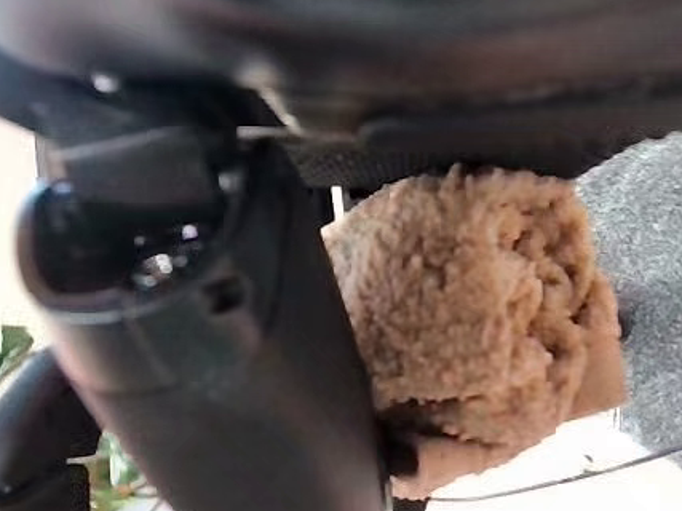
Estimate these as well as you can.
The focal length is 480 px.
The estimated depth of the point at (58, 384) from the camera is 13.4 centimeters.
The point at (237, 505) is at a depth of 7.2 centimeters.
For the point at (607, 50) versus the point at (668, 150), closer to the camera is the point at (607, 50).
The depth of the point at (59, 444) is 13.1 centimeters.
Of the point at (18, 484) and the point at (422, 147), the more distant from the viewpoint is the point at (18, 484).
